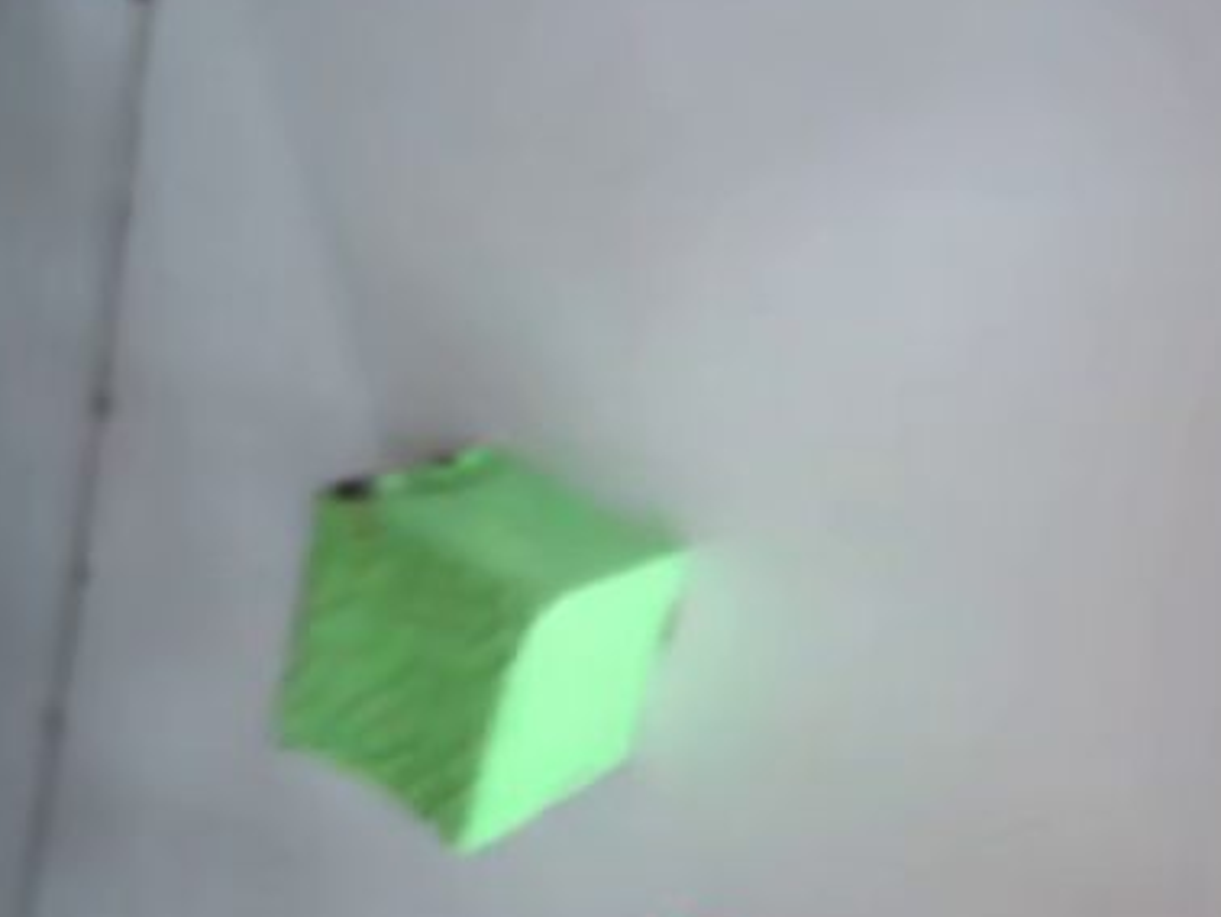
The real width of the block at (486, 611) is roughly 4 cm.
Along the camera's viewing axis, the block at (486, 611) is 11 cm out.
